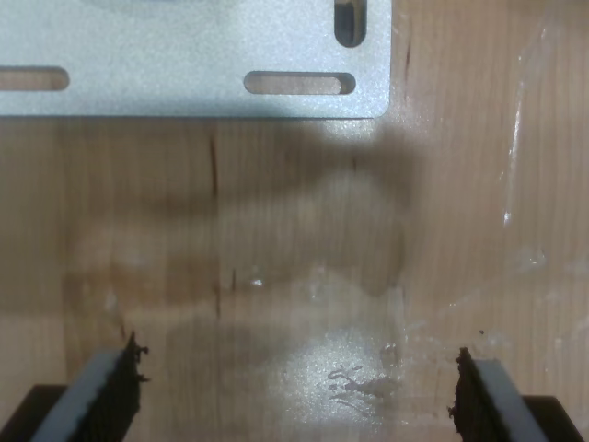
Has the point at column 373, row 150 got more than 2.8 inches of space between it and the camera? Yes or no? yes
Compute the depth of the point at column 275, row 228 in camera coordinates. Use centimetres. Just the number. 17
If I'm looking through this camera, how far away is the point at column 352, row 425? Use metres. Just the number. 0.19
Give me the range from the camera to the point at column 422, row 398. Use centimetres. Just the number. 19
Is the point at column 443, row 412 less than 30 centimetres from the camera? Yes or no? yes
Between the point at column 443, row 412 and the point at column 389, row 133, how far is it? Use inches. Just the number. 4
